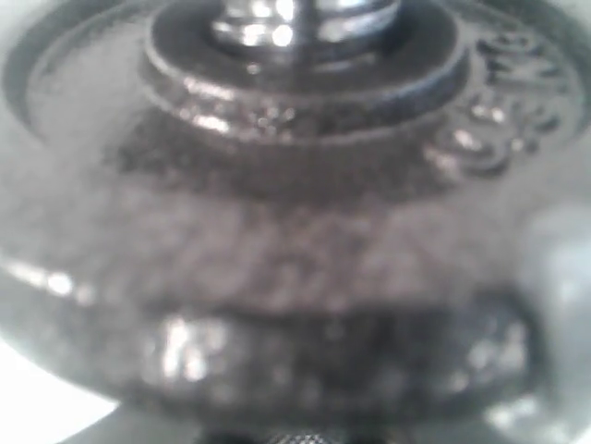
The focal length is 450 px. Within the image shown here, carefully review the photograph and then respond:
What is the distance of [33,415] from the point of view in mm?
190
